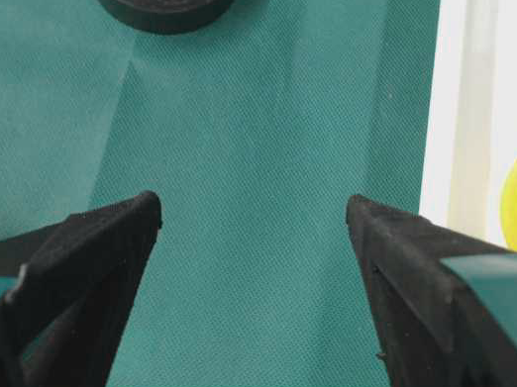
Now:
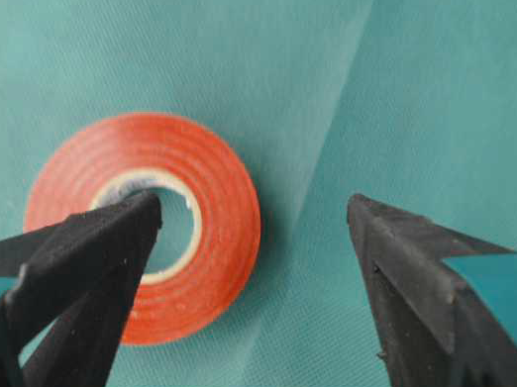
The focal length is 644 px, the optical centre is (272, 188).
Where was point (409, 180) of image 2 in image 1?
[163, 248]
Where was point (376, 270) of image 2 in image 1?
on the gripper
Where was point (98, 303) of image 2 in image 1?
on the gripper
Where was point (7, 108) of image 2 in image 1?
out of view
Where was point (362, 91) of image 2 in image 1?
[115, 175]
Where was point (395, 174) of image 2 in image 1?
hidden
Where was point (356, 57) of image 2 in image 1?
[107, 146]
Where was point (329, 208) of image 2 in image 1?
hidden
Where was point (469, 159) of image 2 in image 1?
[215, 223]
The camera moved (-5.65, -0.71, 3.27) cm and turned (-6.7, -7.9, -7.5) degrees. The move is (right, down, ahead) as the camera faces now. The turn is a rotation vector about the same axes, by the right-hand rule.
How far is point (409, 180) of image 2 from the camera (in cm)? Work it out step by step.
In image 1: (163, 248)
Lens distortion: small
Corrected for the turn = (163, 248) rotated by (6.7, 7.9, 7.5) degrees = (251, 164)
Parallax in x = 251 - 409 = -158 px
Pixels from centre = 251 - 272 = -21 px
Depth = (focal length * move right - pixels from centre * move ahead) / parallax = (644 * (-5.65) - (-21) * 3.27) / (-158) = (-3638.6 - (-68.67)) / (-158) = -3569.93 / (-158) = 22.6 cm
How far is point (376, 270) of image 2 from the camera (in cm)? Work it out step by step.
In image 1: it moves with the camera, so can't triangulate
Estimated depth: about 13.4 cm
